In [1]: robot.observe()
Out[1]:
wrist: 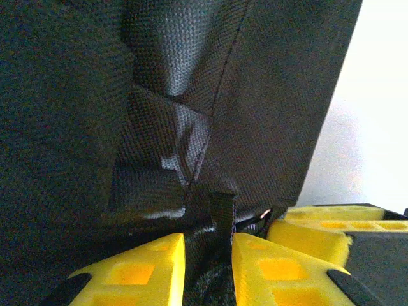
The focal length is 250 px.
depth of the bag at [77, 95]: 0.057 m
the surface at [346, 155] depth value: 0.197 m
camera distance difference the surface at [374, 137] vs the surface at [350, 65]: 0.030 m
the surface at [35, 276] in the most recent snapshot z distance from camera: 0.067 m
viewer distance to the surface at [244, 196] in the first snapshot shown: 0.106 m
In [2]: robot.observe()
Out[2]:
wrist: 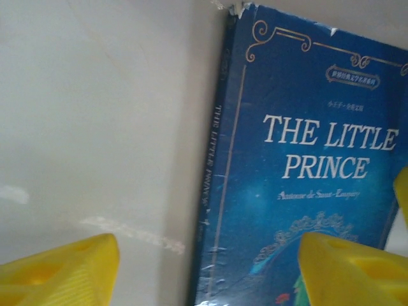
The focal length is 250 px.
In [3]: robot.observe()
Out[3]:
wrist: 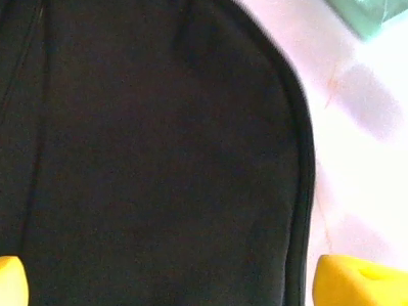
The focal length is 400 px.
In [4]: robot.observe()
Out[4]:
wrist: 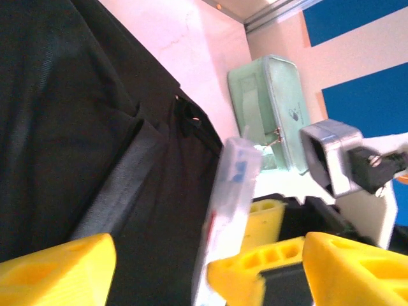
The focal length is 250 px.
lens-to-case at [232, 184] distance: 0.145 m
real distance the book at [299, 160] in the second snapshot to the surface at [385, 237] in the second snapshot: 0.112 m
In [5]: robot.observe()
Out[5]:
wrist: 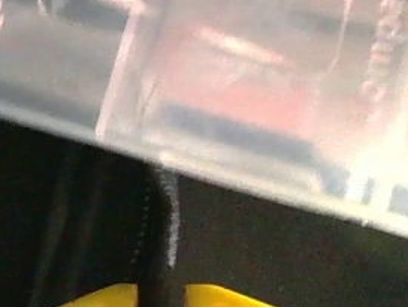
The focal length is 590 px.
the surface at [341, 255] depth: 0.199 m
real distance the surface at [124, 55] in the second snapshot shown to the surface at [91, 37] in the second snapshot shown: 0.013 m
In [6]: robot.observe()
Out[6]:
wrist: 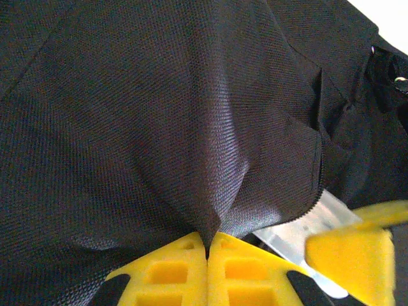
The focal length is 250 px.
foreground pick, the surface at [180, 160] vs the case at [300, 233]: the surface at [180, 160]
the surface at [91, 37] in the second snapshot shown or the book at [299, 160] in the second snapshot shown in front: the surface at [91, 37] in the second snapshot shown
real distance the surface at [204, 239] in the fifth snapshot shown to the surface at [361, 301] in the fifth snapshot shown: 0.065 m
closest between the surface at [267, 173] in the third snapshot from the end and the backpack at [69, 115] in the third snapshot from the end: the backpack at [69, 115] in the third snapshot from the end
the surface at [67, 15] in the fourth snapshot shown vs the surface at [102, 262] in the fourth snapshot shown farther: the surface at [67, 15] in the fourth snapshot shown
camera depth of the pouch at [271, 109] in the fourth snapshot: 0.468 m
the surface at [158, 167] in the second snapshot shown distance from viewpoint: 0.114 m
